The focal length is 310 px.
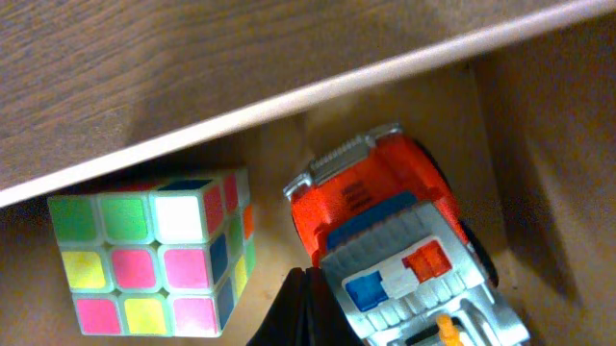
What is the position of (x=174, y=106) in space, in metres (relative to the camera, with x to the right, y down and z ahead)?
(-0.068, -0.034, 0.157)

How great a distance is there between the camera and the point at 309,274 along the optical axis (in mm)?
86

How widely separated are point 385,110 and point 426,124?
0.021 meters

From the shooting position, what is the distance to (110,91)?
158mm

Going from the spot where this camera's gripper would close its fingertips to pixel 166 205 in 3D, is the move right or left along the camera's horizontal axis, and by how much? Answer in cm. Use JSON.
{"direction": "left", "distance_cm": 4.6}

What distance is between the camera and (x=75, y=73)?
6.20 inches

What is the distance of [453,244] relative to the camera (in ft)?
0.275

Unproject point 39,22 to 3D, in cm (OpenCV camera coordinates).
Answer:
(-13.4, -7.5, 15.4)

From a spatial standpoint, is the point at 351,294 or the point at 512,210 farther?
the point at 512,210

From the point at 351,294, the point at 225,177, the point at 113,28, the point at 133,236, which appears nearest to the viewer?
the point at 351,294

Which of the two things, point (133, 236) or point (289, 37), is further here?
point (289, 37)

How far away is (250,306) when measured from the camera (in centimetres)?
17.5

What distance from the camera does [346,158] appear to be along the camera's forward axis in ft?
0.362

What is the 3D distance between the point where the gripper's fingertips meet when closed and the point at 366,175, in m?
0.040

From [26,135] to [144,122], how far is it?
0.228 ft

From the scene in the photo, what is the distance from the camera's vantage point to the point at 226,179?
0.128 meters

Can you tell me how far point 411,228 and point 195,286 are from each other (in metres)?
0.075

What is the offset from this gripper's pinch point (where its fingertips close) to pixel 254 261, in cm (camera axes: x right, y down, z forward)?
(-2.8, 1.3, 7.1)

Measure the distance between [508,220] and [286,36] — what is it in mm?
138

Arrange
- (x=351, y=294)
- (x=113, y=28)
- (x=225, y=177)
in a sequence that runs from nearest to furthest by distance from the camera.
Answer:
1. (x=351, y=294)
2. (x=225, y=177)
3. (x=113, y=28)

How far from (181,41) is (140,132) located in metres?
0.051

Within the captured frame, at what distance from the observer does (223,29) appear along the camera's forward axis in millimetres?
147

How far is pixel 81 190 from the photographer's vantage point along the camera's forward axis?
0.354 ft

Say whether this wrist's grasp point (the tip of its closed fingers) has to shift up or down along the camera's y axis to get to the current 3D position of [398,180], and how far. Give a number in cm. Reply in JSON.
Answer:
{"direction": "up", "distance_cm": 3.2}

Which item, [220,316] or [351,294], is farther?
[220,316]

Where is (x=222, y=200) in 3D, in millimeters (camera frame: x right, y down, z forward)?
(-33, 10, 120)
